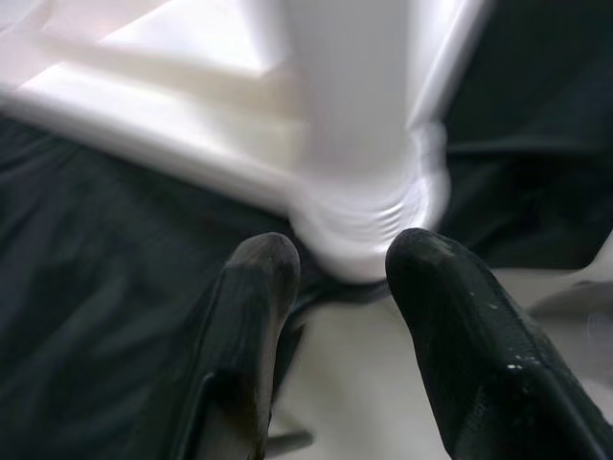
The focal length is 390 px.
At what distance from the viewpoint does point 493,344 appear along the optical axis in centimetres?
5.8

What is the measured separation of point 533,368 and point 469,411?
13mm

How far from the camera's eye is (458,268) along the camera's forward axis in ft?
0.233

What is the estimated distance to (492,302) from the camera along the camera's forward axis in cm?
6.3

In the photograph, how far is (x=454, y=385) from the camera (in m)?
0.066

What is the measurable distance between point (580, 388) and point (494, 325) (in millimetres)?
14

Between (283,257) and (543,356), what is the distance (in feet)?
0.178

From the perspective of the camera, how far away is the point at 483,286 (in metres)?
0.067

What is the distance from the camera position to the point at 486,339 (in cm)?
5.9

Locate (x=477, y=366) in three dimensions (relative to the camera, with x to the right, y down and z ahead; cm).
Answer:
(2.5, 2.1, 5.9)

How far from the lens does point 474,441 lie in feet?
0.203

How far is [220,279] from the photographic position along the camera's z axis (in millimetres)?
72

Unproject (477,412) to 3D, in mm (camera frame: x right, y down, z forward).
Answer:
(26, 29, 61)

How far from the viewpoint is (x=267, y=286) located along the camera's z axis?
0.234ft

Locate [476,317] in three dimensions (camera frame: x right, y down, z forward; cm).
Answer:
(2.6, 1.4, 6.2)
